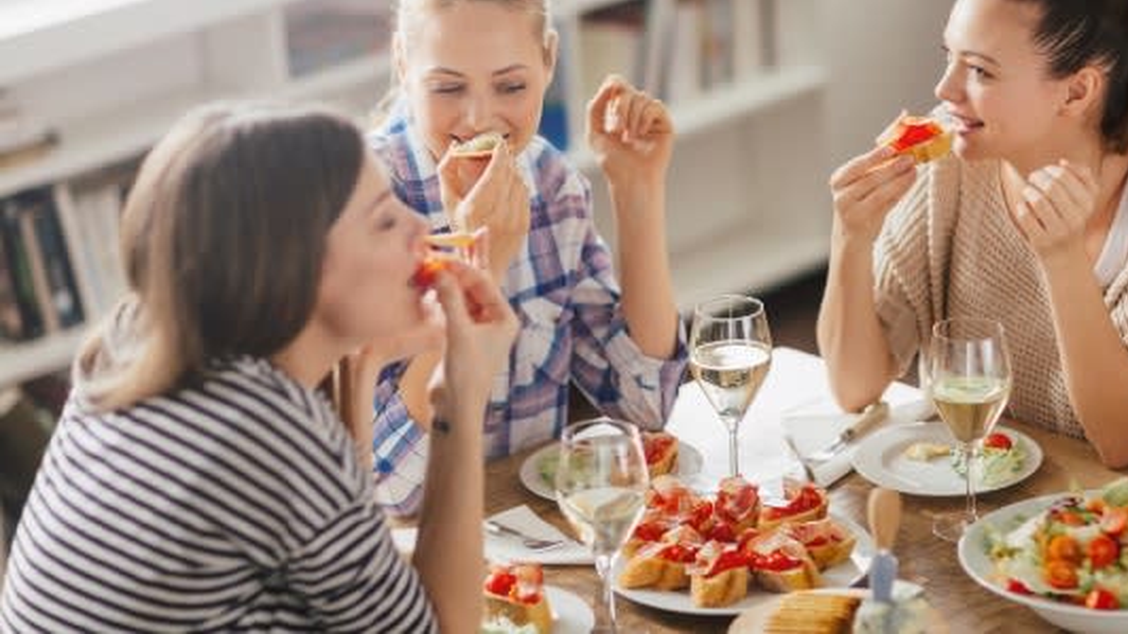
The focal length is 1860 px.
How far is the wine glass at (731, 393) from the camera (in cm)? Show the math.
Opposite edges: (730, 294), (730, 476)
True span ≈ 19.8 cm
Span in pixels = 476 − 294 = 182 px
Distance = focal length × true span / span in pixels = 1860 × 19.8 / 182 = 202.4 cm
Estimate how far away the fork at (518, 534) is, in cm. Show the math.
Opposite edges: (484, 526), (560, 548)
True span ≈ 8.2 cm
Span in pixels = √((560 − 484)² + (548 − 526)²) = 79 px
Distance = focal length × true span / span in pixels = 1860 × 8.2 / 79 = 193.1 cm
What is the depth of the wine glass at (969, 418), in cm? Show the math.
Opposite edges: (955, 317), (954, 539)
True span ≈ 22.4 cm
Span in pixels = √((955 − 954)² + (539 − 317)²) = 222 px
Distance = focal length × true span / span in pixels = 1860 × 22.4 / 222 = 187.7 cm
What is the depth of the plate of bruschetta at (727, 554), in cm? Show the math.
Opposite edges: (623, 546), (869, 555)
True span ≈ 24.3 cm
Span in pixels = √((869 − 623)² + (555 − 546)²) = 246 px
Distance = focal length × true span / span in pixels = 1860 × 24.3 / 246 = 183.7 cm
